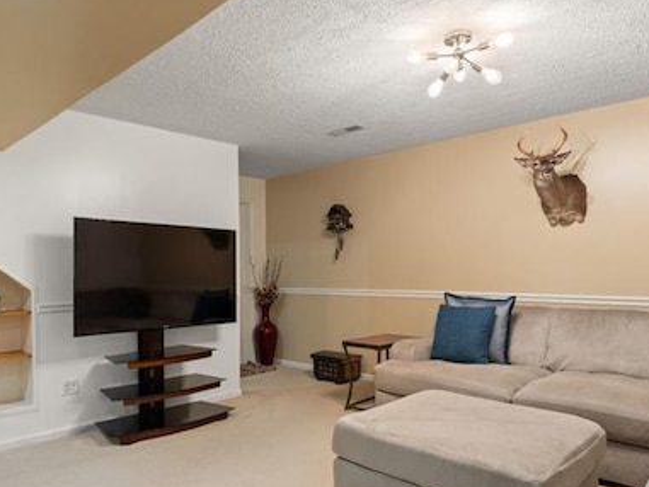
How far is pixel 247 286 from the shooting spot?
5.69m

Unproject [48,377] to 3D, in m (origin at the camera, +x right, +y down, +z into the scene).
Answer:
(-1.95, 0.94, 3.10)

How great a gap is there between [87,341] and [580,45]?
3634 mm

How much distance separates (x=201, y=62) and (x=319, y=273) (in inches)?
124

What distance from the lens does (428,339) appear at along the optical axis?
12.6 feet

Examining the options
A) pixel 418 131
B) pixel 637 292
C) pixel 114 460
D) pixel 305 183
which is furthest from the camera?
pixel 305 183

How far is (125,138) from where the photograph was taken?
11.9 ft

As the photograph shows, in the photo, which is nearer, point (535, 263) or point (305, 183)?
point (535, 263)

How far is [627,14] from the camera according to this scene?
231cm

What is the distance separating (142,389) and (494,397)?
240 centimetres

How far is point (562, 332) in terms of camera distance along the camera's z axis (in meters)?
3.43

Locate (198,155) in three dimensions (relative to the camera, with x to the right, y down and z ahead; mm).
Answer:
(-1129, -766, 4118)

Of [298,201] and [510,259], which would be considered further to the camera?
[298,201]

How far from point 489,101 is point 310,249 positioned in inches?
104

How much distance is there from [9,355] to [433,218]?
365 cm

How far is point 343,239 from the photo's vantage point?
5190 millimetres

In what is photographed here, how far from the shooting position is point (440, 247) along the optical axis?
4.47 metres

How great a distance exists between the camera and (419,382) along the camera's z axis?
327 centimetres

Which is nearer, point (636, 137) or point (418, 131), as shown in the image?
point (636, 137)

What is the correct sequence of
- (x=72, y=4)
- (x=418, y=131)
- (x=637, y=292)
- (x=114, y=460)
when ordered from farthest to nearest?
(x=418, y=131) → (x=637, y=292) → (x=114, y=460) → (x=72, y=4)

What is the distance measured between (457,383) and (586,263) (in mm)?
1495

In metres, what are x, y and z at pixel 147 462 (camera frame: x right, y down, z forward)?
(-1.09, 1.34, 2.71)

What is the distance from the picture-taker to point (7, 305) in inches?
123
